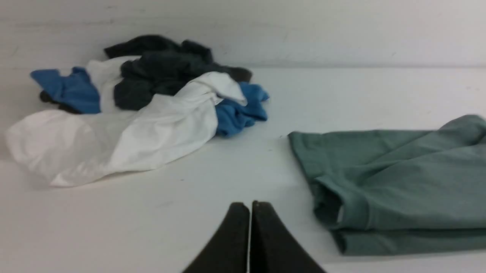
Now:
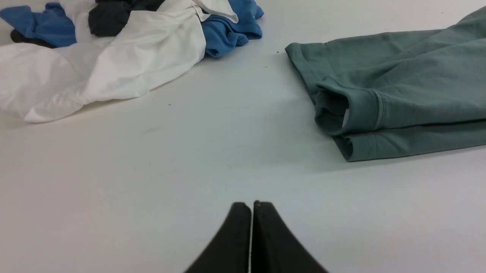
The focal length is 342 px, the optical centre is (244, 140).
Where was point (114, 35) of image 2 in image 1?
[137, 110]
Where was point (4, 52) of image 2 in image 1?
[37, 118]
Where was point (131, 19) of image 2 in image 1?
[154, 101]
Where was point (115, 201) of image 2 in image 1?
out of view
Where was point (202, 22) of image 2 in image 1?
[215, 105]
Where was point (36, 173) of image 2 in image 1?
[57, 241]
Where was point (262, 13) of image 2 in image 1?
[267, 97]
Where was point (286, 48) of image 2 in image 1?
[289, 135]
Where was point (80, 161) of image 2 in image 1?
[98, 232]
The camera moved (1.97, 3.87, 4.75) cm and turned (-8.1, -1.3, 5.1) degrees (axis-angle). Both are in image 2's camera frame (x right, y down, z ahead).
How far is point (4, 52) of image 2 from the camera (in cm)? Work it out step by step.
In image 1: (37, 118)
Lens distortion: small
Without the rotation = (37, 118) rotated by (8.1, 1.3, -5.1) degrees = (41, 88)
Disparity in x = 41 - 4 = 37 px
Pixels from centre = 41 - 244 = -203 px
Depth = (focal length × move right - pixels from centre × move ahead) / disparity = (342 × 1.97 - (-203) × 4.75) / 37 = (673.74 - (-964.25)) / 37 = 1637.99 / 37 = 44.3 cm
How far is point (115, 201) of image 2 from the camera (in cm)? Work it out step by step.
In image 1: out of view, so can't triangulate
Depth ≈ 30.0 cm
